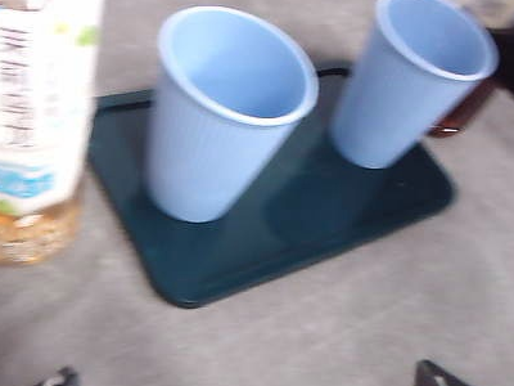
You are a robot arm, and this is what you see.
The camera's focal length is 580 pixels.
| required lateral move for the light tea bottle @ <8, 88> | left |
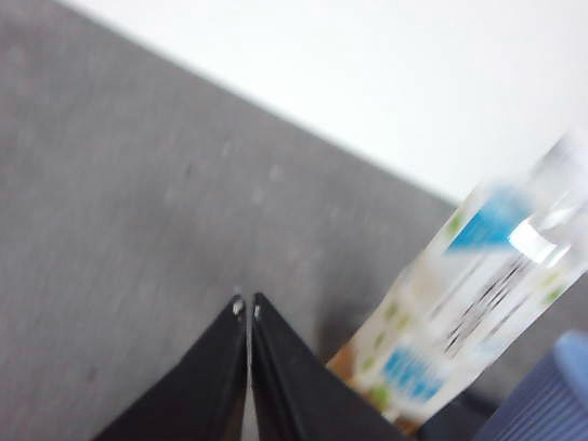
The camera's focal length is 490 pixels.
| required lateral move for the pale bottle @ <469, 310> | right |
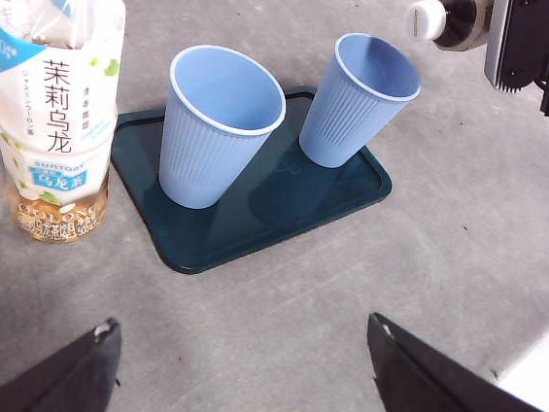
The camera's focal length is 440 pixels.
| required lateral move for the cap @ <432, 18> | right |
